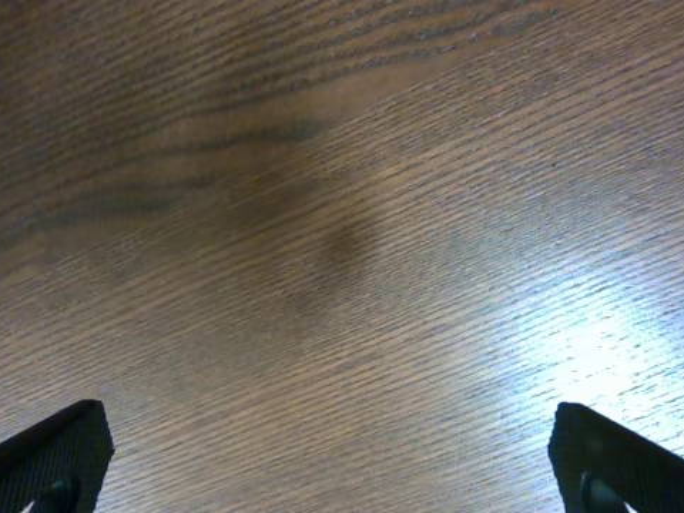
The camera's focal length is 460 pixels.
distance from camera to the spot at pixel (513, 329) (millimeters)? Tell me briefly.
The z-distance from the camera to the spot at pixel (513, 329) is 155 millimeters.

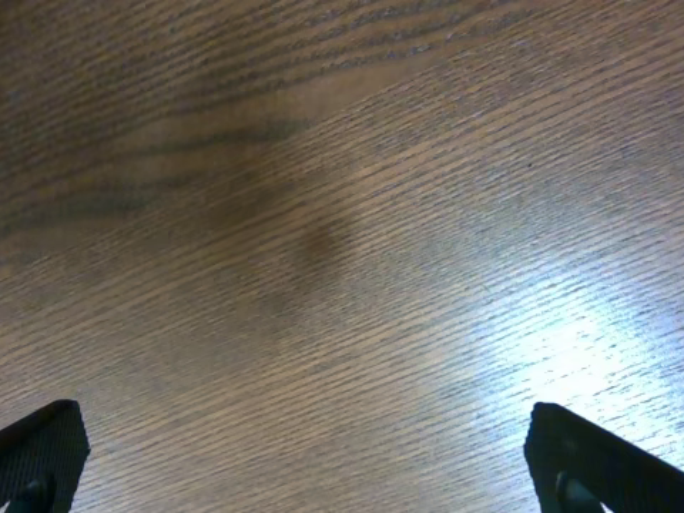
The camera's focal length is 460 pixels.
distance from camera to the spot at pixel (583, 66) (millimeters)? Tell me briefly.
The z-distance from the camera to the spot at pixel (583, 66) is 143 millimeters.

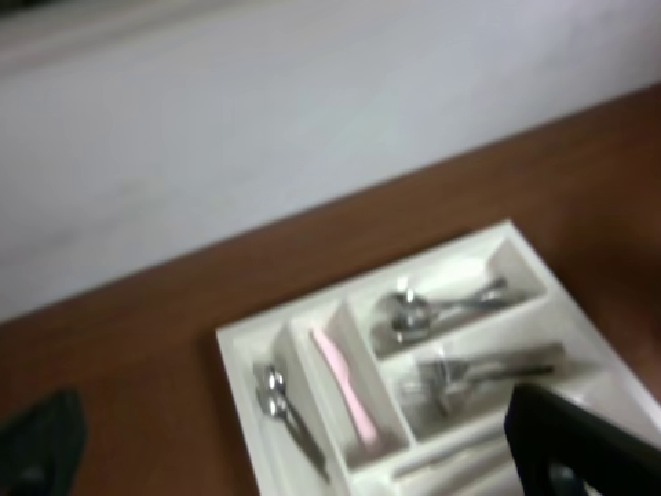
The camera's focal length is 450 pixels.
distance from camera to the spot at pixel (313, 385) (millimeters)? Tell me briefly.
The z-distance from the camera to the spot at pixel (313, 385) is 543 millimeters.

